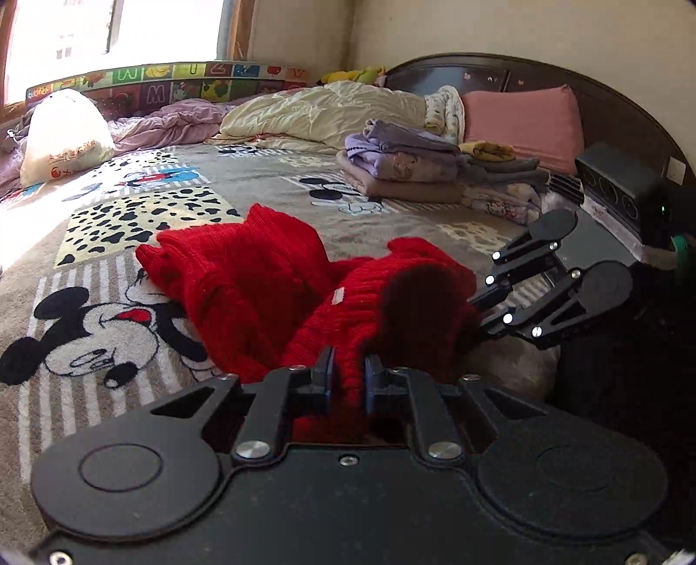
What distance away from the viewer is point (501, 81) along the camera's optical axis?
43.24 inches

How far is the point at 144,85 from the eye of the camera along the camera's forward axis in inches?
47.22

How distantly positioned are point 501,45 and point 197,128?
1438 mm

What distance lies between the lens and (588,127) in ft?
2.796

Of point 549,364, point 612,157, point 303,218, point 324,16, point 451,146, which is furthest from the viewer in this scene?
point 324,16

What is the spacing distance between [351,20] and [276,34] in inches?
23.15

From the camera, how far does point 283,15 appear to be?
1445 mm

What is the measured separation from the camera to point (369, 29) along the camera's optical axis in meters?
1.635

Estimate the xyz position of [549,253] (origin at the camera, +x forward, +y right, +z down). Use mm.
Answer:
(227, 162, -22)

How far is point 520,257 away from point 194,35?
6.636 feet

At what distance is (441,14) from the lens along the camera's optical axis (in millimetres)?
1242

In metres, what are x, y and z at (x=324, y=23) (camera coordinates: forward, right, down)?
(1.624, -0.165, -1.678)

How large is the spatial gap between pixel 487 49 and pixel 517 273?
1517mm

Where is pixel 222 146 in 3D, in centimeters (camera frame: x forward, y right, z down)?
(110.7, -48.9, -51.5)

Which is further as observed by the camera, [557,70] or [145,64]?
[145,64]

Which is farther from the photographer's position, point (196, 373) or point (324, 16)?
point (324, 16)

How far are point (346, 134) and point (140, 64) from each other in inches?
48.55

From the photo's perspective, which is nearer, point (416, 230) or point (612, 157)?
point (612, 157)

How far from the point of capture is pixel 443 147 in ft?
2.099

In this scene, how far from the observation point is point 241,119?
1.132 metres

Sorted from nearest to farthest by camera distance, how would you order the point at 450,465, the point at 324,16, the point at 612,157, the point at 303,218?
the point at 450,465 → the point at 612,157 → the point at 303,218 → the point at 324,16

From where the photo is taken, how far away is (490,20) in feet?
3.491

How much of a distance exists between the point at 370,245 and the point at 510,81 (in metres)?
1.207
